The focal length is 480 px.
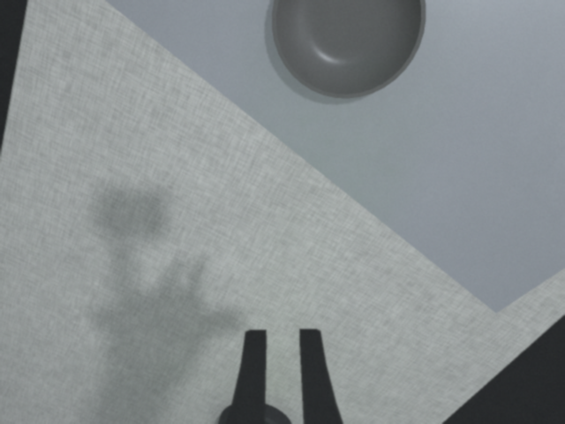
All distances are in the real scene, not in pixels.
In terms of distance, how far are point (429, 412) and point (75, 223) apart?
16.47 inches

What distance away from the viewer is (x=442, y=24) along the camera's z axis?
332mm

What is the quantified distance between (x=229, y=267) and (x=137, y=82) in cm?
18.6

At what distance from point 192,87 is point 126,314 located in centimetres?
26.2

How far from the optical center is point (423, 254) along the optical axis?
42.6 cm

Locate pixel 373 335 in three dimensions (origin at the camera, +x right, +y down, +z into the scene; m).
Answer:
(0.091, 0.123, 0.481)

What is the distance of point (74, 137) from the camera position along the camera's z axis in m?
0.41

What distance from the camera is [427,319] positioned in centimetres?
46.2

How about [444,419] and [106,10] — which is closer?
[106,10]

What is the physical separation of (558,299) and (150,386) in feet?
1.45

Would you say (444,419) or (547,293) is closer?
(547,293)

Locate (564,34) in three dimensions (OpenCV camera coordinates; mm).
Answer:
(190, -120, 326)

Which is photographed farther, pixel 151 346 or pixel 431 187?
pixel 151 346

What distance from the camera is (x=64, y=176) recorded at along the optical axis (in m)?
0.43

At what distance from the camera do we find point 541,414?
5.924 feet

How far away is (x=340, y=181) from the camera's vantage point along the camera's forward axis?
401 mm

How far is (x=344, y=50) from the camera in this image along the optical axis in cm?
34.5
